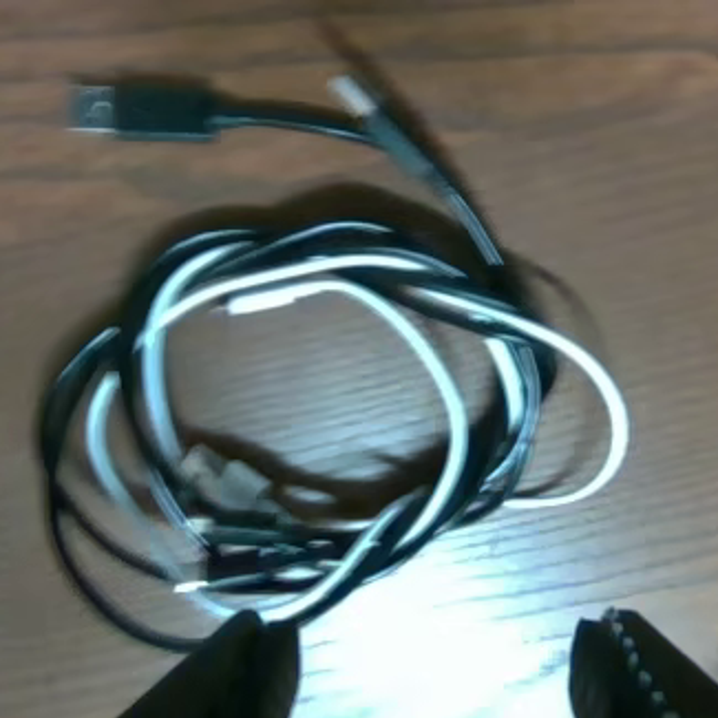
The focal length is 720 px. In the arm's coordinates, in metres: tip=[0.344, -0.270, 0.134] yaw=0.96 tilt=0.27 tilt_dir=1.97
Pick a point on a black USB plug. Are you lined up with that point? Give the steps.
Black USB plug: pixel (131, 109)
Where the gripper would land: (372, 400)
Gap right in the image: about -0.067 m
Gap up in the image: about 0.087 m
Image right, in the arm's axes = (cos(yaw), sin(yaw)) = (cos(0.96), sin(0.96)) = (0.574, 0.819)
Image up, in the arm's axes = (-sin(yaw), cos(yaw)) = (-0.819, 0.574)
Move = gap right * image right + gap up * image up = -0.067 * (0.574, 0.819) + 0.087 * (-0.819, 0.574) = (-0.110, -0.005) m
Target = tip + move = (0.344, -0.270) + (-0.110, -0.005) = (0.234, -0.275) m
Distance to move = sqrt((-0.110)^2 + (-0.005)^2) = 0.110 m
Lined up (within 0.02 m)? 0.110 >= 0.02, so no
